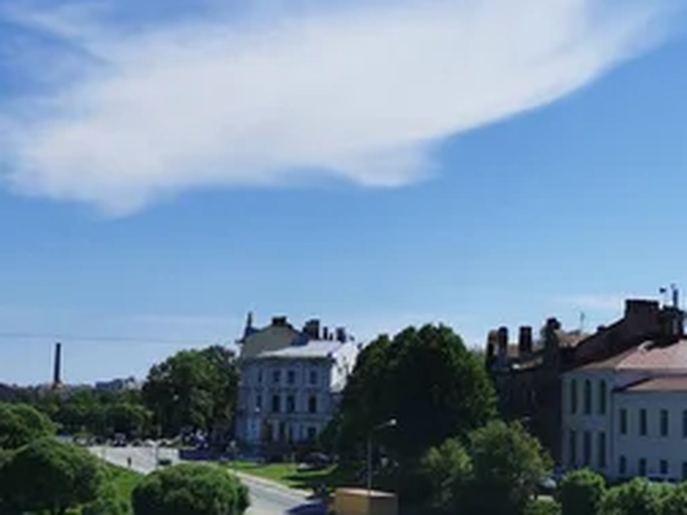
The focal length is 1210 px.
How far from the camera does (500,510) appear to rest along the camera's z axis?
2811 inches

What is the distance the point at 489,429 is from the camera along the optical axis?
7267 centimetres

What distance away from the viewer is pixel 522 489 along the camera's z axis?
233 ft

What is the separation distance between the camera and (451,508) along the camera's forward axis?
73404 mm

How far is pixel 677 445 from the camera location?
250 ft

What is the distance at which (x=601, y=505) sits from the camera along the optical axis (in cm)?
6273

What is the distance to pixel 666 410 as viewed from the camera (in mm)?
77302

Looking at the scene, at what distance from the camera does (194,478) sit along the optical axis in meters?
69.5

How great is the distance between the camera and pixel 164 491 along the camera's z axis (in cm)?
6944
